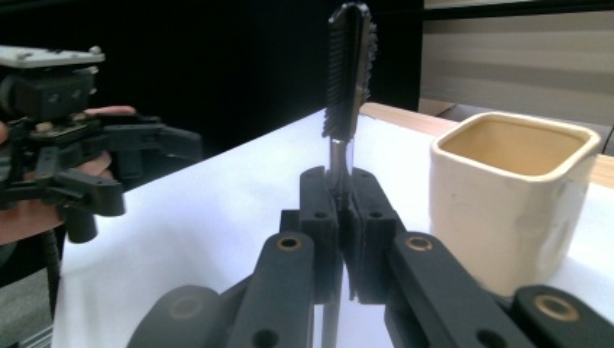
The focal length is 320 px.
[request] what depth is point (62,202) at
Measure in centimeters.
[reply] Approximately 19.0 cm.
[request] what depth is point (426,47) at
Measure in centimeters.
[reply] Close to 159.2 cm.
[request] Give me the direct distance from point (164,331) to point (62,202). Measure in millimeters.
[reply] Around 191 mm.
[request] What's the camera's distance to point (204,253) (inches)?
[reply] 13.4 in.
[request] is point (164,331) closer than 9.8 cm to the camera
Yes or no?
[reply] yes
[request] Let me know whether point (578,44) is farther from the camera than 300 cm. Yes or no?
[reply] no
